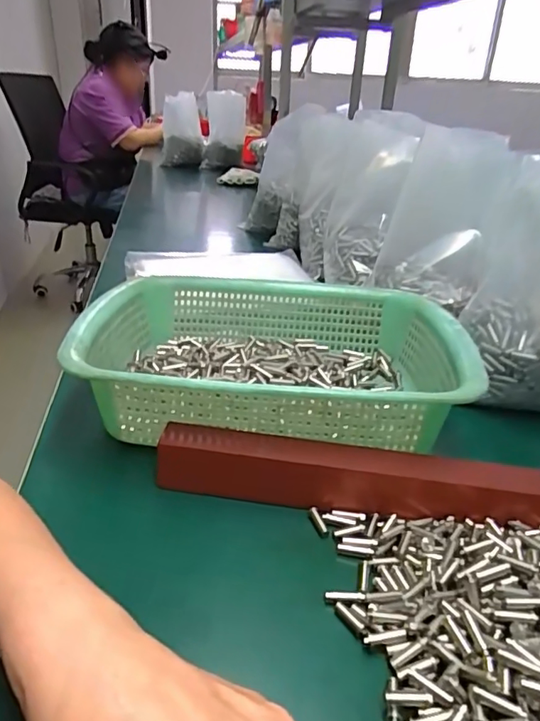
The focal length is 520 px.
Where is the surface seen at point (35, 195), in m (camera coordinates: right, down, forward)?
(-1.064, -0.745, 2.342)

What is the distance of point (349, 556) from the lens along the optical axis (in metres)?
0.31

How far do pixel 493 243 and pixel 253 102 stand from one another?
66.25 inches

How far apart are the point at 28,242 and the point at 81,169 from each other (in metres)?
0.51

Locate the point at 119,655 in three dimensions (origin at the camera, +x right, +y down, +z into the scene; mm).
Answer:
(-49, 96, 169)

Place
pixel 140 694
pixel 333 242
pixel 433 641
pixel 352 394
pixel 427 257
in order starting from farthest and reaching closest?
1. pixel 333 242
2. pixel 427 257
3. pixel 352 394
4. pixel 433 641
5. pixel 140 694

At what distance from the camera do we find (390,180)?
628 millimetres

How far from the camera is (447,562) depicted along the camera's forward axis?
28.7cm

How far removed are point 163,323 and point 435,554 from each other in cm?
34.1

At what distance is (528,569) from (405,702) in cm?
9.6

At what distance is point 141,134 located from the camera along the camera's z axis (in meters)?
2.27

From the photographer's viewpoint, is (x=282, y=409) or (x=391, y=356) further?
(x=391, y=356)

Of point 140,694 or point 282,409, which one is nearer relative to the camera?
point 140,694

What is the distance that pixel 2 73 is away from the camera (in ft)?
6.75

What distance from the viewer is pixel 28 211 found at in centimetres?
239.6

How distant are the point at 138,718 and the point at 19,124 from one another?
2.41m

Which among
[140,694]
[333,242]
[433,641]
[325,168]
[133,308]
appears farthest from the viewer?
[325,168]

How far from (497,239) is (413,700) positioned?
41.9cm

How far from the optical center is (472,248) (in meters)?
0.54

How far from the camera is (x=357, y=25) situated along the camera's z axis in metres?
1.50

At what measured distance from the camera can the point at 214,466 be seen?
0.34 m

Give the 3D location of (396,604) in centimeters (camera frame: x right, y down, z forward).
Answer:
(6.6, 12.8, 27.1)

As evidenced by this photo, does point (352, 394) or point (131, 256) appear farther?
point (131, 256)
